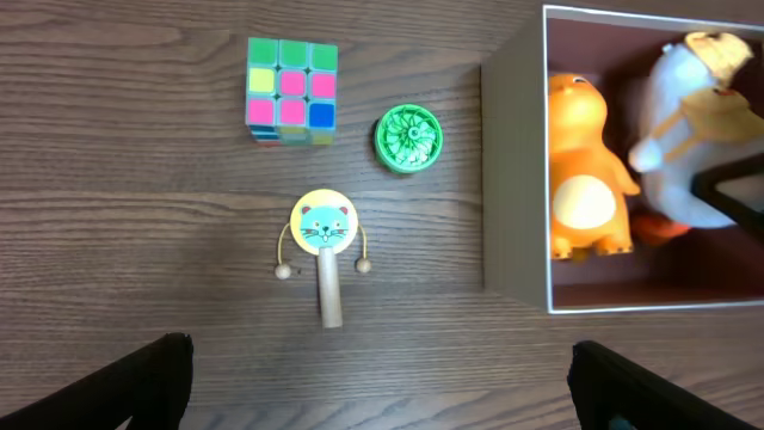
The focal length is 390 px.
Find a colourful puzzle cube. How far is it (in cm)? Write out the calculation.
Pixel: (290, 118)
Edges: (289, 145), (293, 40)
Span in pixels = sqrt((293 - 289)**2 + (145 - 40)**2) = 105 px
True span ~ 7.2 cm
Distance = focal length * true span / span in pixels = 390 * 7.2 / 105 = 26.7 cm
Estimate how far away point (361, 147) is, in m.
0.311
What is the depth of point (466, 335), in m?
0.322
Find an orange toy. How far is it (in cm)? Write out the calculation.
Pixel: (590, 179)
Edges: (592, 87), (595, 250)
Span in pixels = sqrt((595 - 592)**2 + (250 - 87)**2) = 163 px
True span ~ 12.0 cm
Distance = focal length * true span / span in pixels = 390 * 12.0 / 163 = 28.7 cm
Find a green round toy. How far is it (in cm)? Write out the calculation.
Pixel: (410, 131)
Edges: (375, 138), (443, 138)
Span in pixels = 443 - 375 = 68 px
True span ~ 5.2 cm
Distance = focal length * true span / span in pixels = 390 * 5.2 / 68 = 29.8 cm
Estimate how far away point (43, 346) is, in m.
0.266
